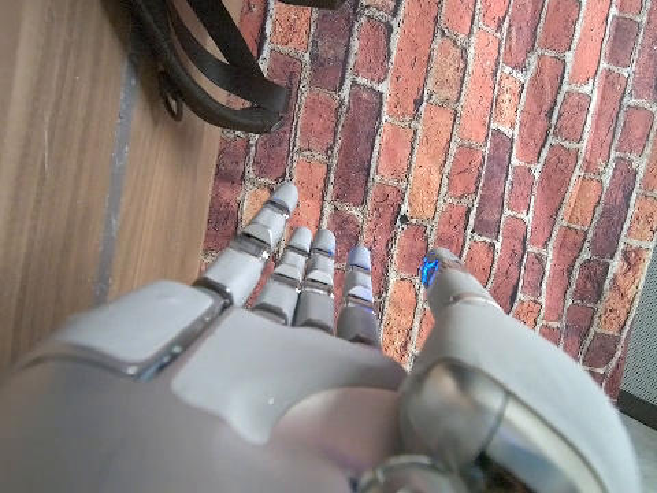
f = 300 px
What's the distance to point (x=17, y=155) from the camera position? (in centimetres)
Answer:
Depth: 15.7 cm.
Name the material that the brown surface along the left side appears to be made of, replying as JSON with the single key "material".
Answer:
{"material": "wood"}
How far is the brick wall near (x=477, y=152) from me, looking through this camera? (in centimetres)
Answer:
Maybe 55.0 cm.
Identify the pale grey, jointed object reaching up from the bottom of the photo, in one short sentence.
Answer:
It is a robotic hand.
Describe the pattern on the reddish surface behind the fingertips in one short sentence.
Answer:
It has a brick pattern with pale mortar lines between red, orange and dark bricks.
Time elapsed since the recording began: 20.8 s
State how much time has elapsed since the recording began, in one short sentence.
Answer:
20.8 s have elapsed since the recording began.
